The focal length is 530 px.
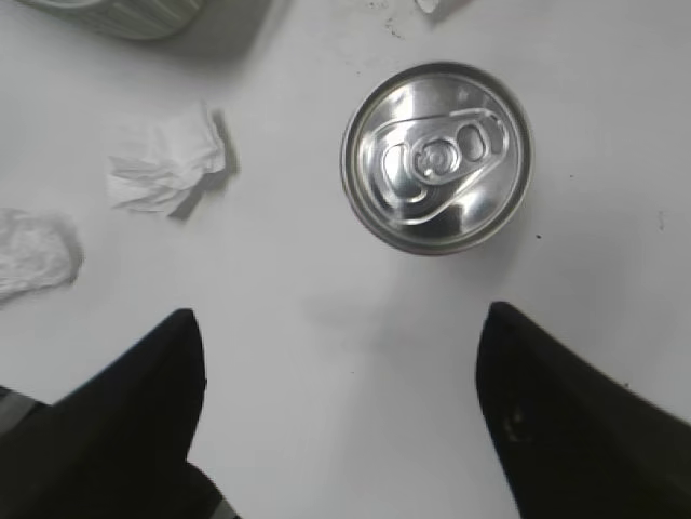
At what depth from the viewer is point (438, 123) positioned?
0.498 ft

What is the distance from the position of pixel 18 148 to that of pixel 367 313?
0.230 metres

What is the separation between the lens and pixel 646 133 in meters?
0.273

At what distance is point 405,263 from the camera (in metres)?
0.297

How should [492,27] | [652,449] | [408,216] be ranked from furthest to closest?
[492,27], [408,216], [652,449]

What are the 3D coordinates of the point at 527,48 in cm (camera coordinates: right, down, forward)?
(9.4, -10.0, 27.9)

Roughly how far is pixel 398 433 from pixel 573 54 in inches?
8.91

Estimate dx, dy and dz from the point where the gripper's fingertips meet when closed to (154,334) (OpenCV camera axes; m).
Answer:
(-0.037, -0.007, -0.017)

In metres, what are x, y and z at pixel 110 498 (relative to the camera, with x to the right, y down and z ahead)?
(-0.034, 0.037, 0.076)

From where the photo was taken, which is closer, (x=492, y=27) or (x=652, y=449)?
(x=652, y=449)

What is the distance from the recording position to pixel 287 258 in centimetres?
30.4

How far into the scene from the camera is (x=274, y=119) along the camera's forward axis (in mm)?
298

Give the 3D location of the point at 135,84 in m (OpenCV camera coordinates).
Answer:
(-0.122, -0.089, 0.306)

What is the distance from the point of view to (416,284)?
29.8 centimetres

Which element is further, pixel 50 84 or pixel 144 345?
pixel 50 84

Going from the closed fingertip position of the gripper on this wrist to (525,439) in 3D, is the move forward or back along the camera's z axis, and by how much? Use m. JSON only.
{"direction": "back", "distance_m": 0.024}

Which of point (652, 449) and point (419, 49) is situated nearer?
point (652, 449)

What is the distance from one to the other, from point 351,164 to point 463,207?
0.036m

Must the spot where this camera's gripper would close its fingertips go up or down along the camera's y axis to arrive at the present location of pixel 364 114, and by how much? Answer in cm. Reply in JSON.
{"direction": "up", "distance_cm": 6.2}

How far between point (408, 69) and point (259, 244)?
0.582 feet

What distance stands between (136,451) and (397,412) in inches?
9.35

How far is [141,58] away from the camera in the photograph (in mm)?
306

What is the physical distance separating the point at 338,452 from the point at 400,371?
0.200ft

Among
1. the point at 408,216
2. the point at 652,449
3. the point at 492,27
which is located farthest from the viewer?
the point at 492,27

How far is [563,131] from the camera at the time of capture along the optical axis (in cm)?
27.8

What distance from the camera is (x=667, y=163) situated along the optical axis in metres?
0.273

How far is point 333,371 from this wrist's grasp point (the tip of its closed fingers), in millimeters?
194
